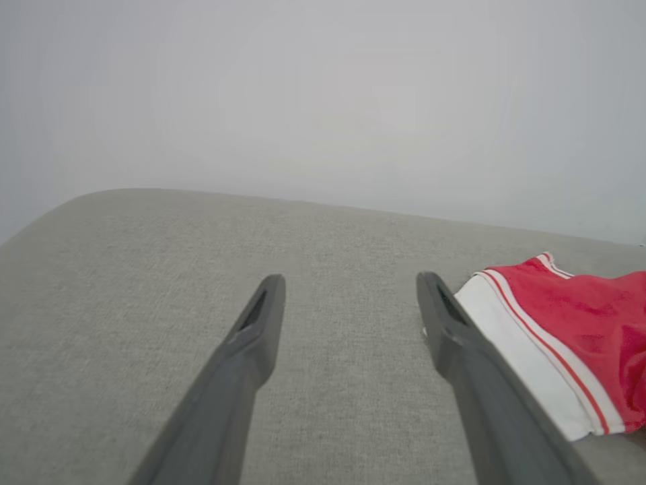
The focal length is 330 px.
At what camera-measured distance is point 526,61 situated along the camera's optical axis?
0.448 metres

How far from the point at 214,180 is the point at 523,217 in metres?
0.571

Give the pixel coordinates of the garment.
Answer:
[631, 324]

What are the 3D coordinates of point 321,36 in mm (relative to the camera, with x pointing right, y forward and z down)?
(-2, 431, -275)

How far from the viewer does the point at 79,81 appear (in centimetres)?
46.5

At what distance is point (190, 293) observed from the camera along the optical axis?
0.274m

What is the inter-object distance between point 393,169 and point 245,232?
0.304m

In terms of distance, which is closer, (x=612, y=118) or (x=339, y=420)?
(x=339, y=420)

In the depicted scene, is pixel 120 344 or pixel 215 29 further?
pixel 215 29

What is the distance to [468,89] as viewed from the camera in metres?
0.473

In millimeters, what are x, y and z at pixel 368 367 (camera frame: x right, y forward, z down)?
(31, 222, 84)

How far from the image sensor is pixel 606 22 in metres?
0.414

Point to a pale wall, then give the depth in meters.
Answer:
(355, 101), 0.481 meters

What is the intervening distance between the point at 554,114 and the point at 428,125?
212mm

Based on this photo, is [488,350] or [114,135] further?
[114,135]

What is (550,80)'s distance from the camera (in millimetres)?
463

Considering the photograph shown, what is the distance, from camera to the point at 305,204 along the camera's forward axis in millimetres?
402

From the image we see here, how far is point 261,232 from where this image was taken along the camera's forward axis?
345mm

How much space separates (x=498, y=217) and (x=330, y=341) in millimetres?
507
